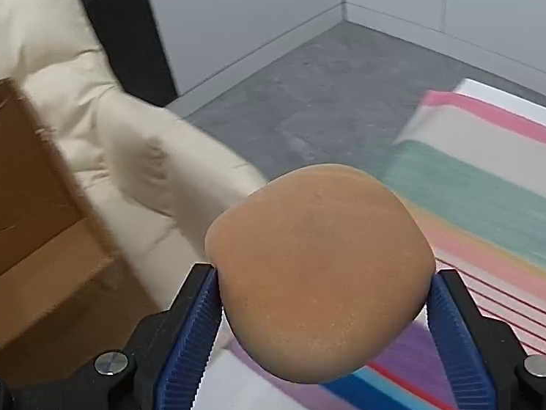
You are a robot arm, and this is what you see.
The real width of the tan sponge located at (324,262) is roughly 5.7 centimeters.
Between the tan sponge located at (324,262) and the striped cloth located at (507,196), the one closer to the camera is the tan sponge.
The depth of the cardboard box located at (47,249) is 48.0 centimeters.
